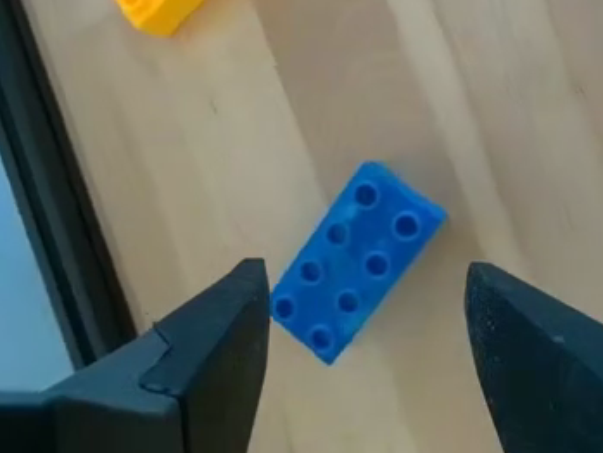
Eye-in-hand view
Input: open gripper how much for the blue block at pixel (358,261) in centimeters?
Output: Approximately 3.1 cm.
Input: Whats the length of the blue block at pixel (358,261)
Use centimeters.
Output: Approximately 6.4 cm.
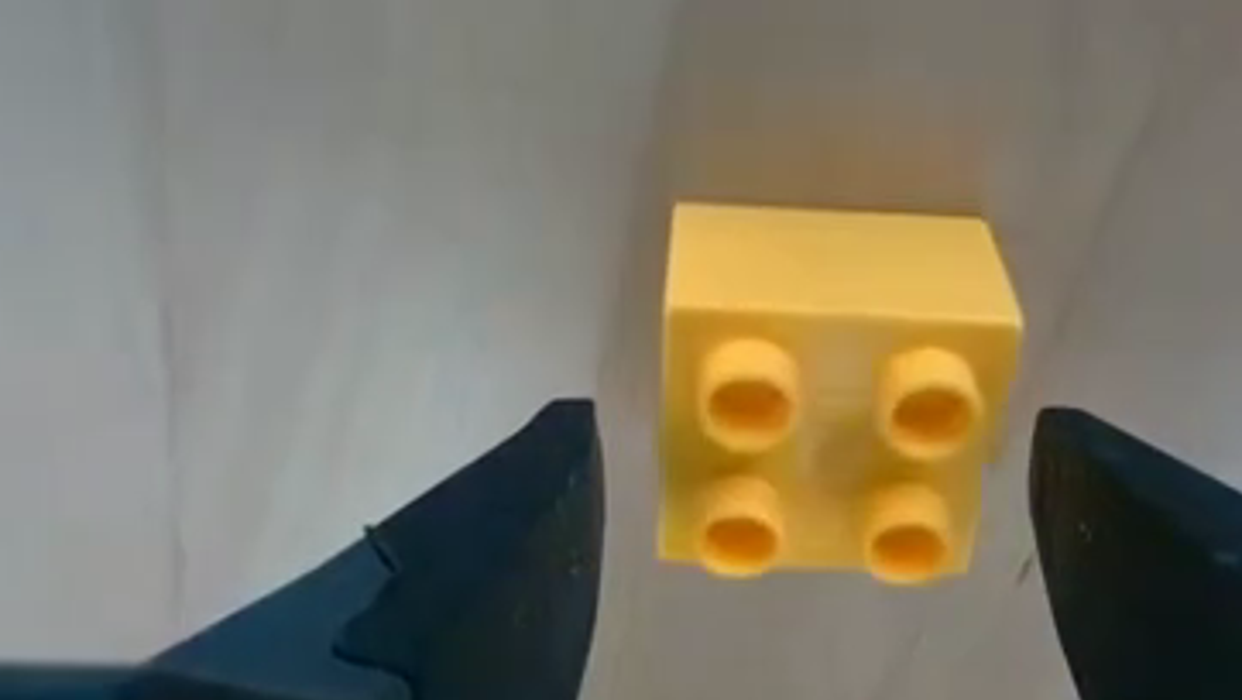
Input: open gripper how much for the yellow four-stud block at pixel (835,437) in centimeters?
Output: Approximately 3.1 cm.
